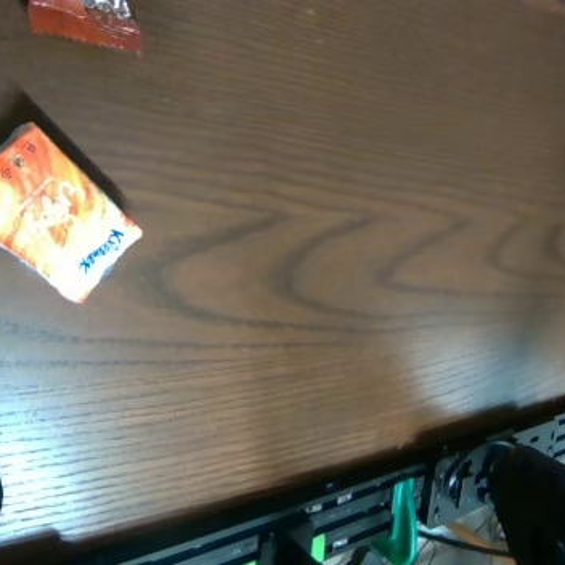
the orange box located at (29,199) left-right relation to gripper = left
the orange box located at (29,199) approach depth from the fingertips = 16 centimeters
